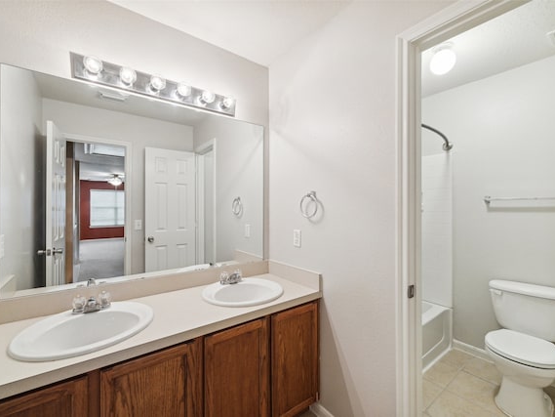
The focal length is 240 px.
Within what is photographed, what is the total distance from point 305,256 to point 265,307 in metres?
0.50

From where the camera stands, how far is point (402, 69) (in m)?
1.17

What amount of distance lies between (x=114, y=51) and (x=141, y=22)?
0.26m

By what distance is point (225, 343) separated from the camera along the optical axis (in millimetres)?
1176

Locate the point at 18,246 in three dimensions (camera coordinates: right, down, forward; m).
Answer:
(-1.27, 0.19, 1.15)

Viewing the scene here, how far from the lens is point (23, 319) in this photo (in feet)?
3.67

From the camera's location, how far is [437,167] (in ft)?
8.11

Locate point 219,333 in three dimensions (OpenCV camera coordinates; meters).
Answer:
(-0.28, 0.60, 1.16)

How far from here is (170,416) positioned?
1.02 metres

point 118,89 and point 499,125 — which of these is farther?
point 499,125

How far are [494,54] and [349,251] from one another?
187 centimetres

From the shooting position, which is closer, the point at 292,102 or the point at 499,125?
the point at 292,102

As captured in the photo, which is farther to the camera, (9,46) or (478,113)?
(478,113)

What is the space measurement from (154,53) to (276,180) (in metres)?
1.15

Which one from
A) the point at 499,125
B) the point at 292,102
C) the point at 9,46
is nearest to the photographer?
the point at 9,46

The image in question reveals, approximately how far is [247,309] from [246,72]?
1708mm

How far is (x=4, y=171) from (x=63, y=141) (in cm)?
30

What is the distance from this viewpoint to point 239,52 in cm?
181

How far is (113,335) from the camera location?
119cm

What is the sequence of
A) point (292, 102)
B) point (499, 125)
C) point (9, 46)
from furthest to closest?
point (499, 125) → point (292, 102) → point (9, 46)

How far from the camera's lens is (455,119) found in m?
2.38

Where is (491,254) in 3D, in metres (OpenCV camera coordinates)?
(1.86, 0.40, 2.19)

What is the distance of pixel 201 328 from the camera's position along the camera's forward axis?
3.60ft
